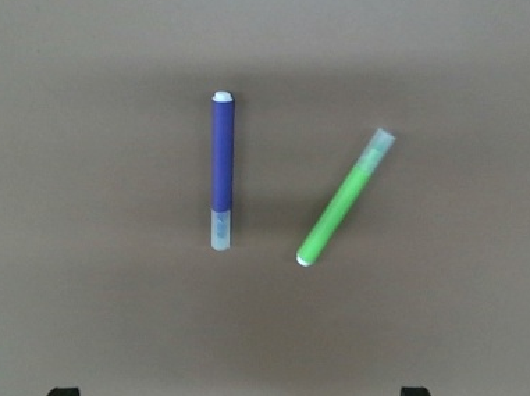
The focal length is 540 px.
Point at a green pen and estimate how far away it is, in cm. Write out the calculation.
Position in the image: (374, 152)
Edges: (300, 264), (388, 132)
Apparent span = sqrt((388 - 300)^2 + (264 - 132)^2) = 159 px
Actual span ≈ 13.0 cm
Distance = focal length * actual span / apparent span = 540 * 13.0 / 159 = 44.2 cm
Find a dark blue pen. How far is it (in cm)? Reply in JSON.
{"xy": [223, 103], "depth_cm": 40.8}
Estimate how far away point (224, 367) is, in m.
0.514
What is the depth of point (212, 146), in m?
0.431
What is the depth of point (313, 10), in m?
0.390
